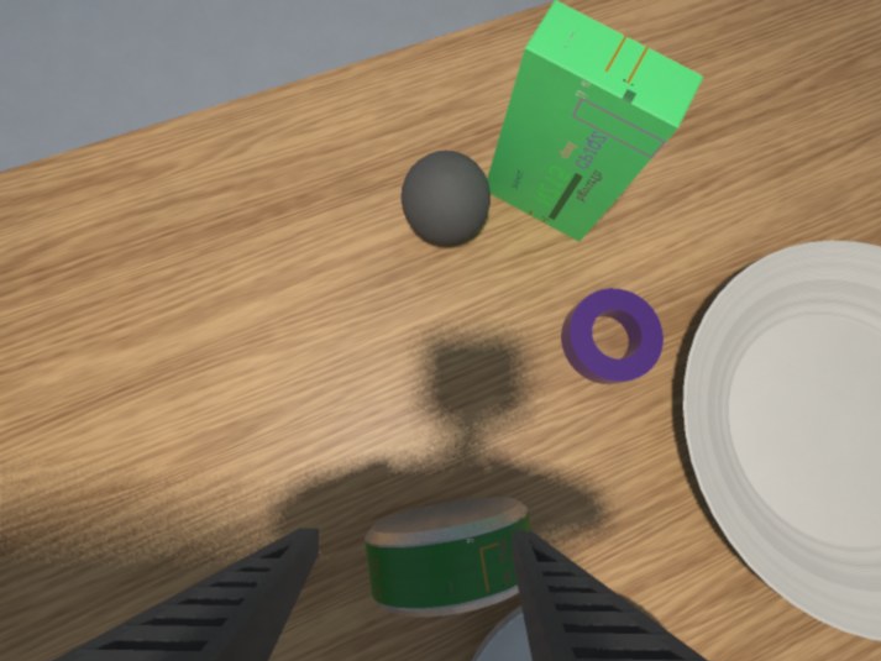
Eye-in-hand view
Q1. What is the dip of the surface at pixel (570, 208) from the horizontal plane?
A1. roughly 90°

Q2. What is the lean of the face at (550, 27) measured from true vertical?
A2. roughly 90°

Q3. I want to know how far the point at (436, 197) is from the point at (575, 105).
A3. roughly 87 mm

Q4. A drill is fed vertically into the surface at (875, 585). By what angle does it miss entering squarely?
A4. roughly 30°

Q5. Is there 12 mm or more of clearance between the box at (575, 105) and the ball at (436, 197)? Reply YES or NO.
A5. NO

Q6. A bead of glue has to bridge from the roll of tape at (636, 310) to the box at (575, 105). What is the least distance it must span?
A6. roughly 40 mm

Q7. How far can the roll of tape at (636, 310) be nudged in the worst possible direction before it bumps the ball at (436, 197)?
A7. roughly 80 mm

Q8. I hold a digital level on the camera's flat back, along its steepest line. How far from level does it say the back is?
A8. roughly 13°

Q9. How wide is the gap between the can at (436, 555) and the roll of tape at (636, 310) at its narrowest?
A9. roughly 92 mm

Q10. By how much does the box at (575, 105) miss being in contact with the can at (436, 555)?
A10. roughly 175 mm

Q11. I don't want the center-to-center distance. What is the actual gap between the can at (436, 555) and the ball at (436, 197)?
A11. roughly 156 mm

